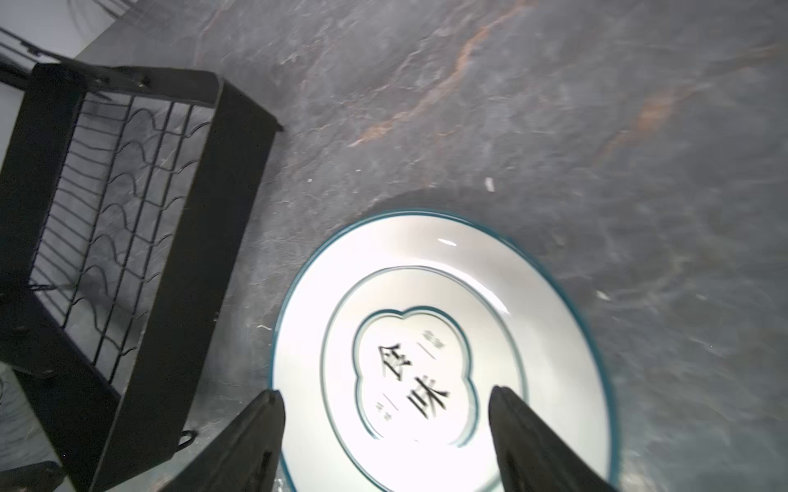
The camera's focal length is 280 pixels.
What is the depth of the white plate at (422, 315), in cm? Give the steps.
Real size ≈ 19.3 cm
Edges: (273, 353), (593, 348)
Apparent size = √((593 − 273)² + (353 − 348)²) = 320 px
Depth = focal length × real size / apparent size = 280 × 19.3 / 320 = 16.9 cm
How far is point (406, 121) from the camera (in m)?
0.20
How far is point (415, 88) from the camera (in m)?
0.20
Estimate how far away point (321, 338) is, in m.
0.20
